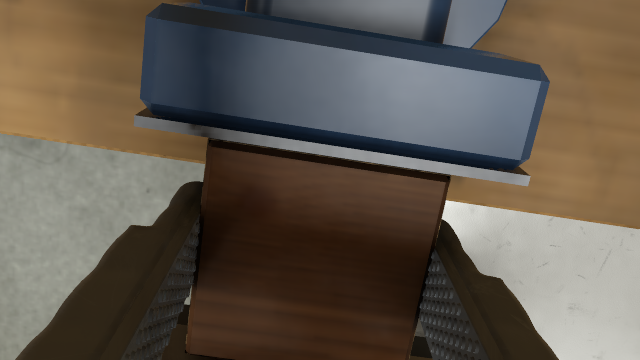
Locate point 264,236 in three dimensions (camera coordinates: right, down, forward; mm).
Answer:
(-16, 17, 175)

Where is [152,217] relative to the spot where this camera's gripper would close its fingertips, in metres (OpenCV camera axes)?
(-0.347, 0.060, 1.033)

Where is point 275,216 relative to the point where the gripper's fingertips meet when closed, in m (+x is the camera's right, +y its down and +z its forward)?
(-0.010, -0.007, -0.035)

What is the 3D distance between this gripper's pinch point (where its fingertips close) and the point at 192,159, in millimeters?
113

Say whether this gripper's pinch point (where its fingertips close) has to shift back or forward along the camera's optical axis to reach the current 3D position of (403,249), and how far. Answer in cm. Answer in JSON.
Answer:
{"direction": "back", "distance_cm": 3.1}

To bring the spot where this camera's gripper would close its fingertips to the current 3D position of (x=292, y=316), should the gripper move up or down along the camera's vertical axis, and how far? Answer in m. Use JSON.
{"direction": "down", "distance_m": 0.024}

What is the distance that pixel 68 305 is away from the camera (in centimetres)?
11.6

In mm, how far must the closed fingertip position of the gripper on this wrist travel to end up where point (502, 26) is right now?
146

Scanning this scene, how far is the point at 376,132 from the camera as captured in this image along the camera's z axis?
16.2 cm

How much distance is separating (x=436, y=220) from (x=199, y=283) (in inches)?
2.87

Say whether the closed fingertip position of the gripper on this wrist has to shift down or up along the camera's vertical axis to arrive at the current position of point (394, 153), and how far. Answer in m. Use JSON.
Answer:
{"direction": "up", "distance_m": 0.025}

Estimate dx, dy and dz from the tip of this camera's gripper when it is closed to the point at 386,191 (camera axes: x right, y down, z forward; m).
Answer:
(0.022, -0.015, -0.037)

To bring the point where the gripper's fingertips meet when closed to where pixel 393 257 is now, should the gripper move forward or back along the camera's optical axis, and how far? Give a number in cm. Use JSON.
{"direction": "back", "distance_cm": 3.1}

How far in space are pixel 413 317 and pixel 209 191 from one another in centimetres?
7.3

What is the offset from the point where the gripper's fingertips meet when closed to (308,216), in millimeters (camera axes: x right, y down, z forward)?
(-1, -7, -35)

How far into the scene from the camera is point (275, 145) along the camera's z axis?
163 millimetres

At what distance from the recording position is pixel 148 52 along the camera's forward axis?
0.16 meters

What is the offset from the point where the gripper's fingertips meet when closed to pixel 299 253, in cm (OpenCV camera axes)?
(-0.4, 0.4, -3.1)

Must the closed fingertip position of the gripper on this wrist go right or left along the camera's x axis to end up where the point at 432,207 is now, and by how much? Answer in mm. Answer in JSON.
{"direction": "right", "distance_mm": 35}

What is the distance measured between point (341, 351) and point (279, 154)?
6.6 cm
